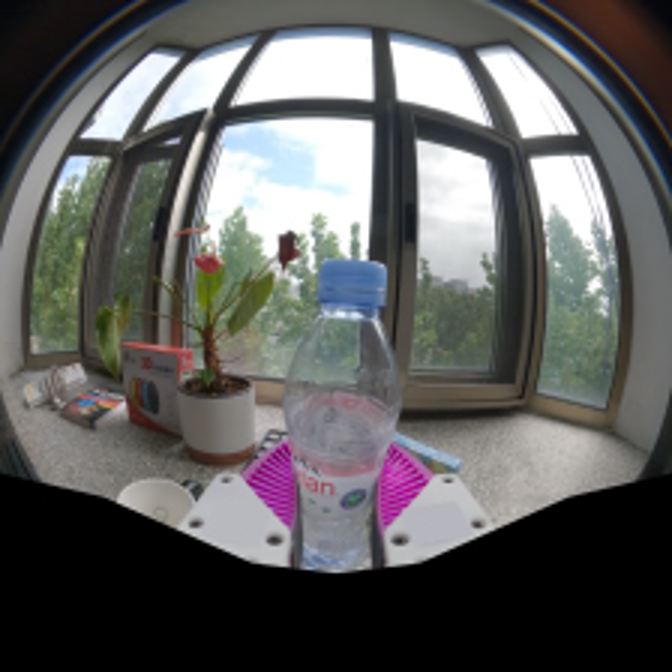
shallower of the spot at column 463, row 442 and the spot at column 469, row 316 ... the spot at column 463, row 442
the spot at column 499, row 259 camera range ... 0.796 m
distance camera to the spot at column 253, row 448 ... 0.514 m
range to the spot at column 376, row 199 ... 0.771 m
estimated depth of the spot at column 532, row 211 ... 0.690 m
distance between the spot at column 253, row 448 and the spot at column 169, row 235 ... 0.727 m
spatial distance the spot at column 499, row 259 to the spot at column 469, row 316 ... 0.256 m
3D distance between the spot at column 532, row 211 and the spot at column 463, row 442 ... 0.861 m
